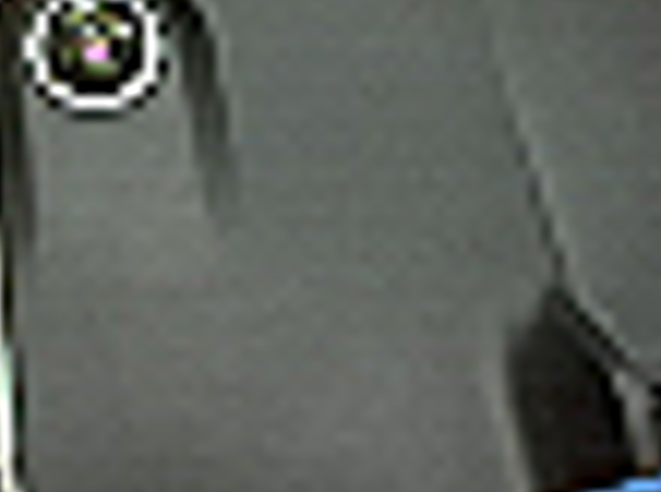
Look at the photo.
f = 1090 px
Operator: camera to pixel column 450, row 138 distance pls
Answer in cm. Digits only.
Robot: 46.2
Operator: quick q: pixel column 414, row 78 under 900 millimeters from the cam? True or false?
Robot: True
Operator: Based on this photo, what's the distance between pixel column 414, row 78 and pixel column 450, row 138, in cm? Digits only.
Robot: 3.1
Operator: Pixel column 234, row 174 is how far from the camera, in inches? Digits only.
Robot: 17.6
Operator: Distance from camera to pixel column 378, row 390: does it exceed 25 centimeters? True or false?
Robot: True
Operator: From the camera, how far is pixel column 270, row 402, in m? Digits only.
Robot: 0.426
